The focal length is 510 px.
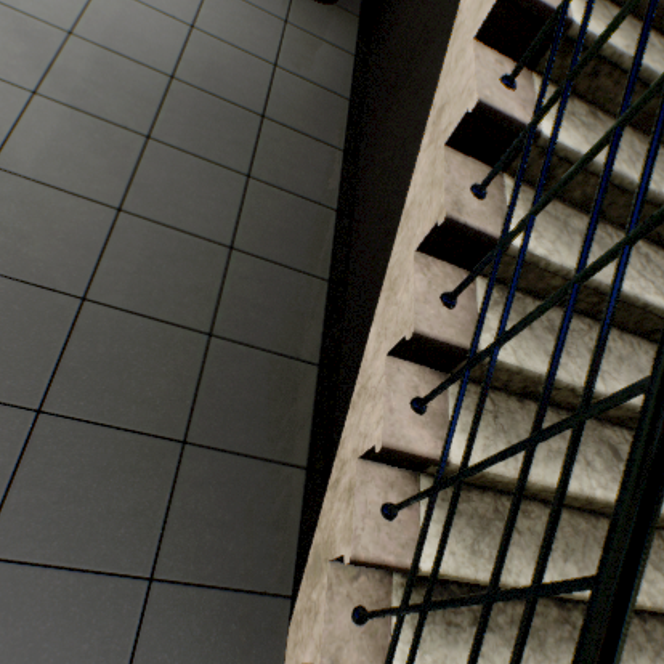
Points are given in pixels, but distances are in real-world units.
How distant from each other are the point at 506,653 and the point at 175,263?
203 cm

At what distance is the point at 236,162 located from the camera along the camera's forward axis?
2.83m

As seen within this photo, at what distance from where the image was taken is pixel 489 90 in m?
1.59

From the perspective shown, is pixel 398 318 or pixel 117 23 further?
pixel 117 23

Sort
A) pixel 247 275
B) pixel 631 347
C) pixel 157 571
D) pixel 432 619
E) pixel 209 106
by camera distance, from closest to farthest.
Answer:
pixel 432 619 → pixel 157 571 → pixel 631 347 → pixel 247 275 → pixel 209 106

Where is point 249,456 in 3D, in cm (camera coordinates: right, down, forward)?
(-33, 50, 201)

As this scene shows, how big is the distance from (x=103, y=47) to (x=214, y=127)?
2.19 feet

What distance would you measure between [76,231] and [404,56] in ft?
6.19

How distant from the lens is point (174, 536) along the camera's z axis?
5.74ft

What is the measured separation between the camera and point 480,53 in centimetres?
169

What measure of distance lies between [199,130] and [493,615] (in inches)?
104

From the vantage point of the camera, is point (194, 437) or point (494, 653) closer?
point (494, 653)

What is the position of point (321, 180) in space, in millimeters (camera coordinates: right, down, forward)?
(-52, -827, 3019)

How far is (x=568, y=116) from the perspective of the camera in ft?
5.64

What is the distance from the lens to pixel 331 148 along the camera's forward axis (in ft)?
10.5

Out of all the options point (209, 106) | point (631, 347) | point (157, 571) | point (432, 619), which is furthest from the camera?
point (209, 106)

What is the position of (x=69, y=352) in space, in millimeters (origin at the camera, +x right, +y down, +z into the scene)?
(-983, 88, 1973)

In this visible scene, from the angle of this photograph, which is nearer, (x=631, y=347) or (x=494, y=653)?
(x=494, y=653)

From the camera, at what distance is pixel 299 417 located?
2179 mm

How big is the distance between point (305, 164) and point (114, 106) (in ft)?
3.22

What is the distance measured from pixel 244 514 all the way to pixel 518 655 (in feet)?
4.01

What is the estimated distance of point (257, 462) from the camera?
2.00 m

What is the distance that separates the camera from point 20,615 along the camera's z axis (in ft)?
4.86
